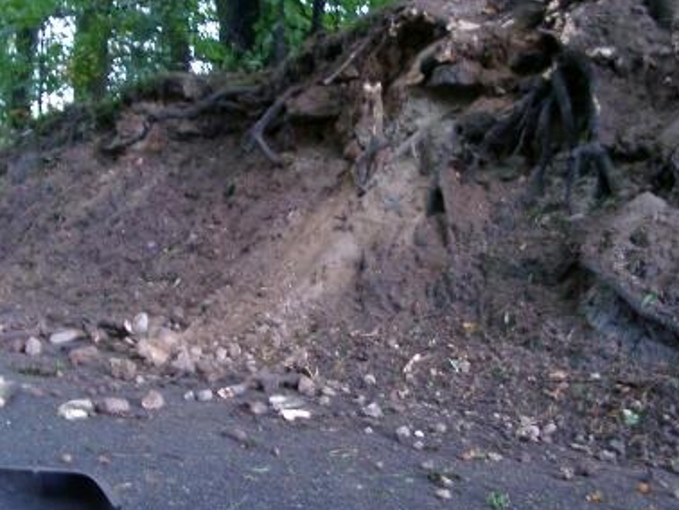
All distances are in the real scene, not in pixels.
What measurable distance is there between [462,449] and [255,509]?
1.51 meters

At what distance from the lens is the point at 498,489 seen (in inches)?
219

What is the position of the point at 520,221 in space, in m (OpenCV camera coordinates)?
(1.38, -0.25, 8.54)

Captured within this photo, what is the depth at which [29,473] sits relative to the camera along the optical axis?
16.1ft

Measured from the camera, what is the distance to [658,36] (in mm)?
9006

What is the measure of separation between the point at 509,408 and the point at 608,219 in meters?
1.84

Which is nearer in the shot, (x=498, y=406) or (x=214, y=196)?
(x=498, y=406)

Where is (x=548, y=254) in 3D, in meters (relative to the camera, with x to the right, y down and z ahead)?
(1.52, -0.01, 8.11)

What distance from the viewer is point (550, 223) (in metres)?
8.37

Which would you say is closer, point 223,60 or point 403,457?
point 403,457

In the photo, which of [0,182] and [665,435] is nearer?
[665,435]

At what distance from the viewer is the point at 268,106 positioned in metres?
12.0

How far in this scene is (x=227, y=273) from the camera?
9715 mm

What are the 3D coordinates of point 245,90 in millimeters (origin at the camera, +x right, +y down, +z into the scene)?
(-1047, -1824, 12305)

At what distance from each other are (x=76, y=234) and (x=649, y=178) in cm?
645

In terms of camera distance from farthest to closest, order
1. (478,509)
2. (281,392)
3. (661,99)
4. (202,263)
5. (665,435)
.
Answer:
1. (202,263)
2. (661,99)
3. (281,392)
4. (665,435)
5. (478,509)

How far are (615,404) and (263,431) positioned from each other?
82.2 inches

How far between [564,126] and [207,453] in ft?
14.0

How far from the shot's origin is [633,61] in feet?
29.3

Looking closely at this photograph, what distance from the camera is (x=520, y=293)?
794cm

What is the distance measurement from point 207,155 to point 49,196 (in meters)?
2.30

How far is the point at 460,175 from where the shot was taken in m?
9.16

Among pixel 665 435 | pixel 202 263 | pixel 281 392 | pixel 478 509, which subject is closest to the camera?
pixel 478 509
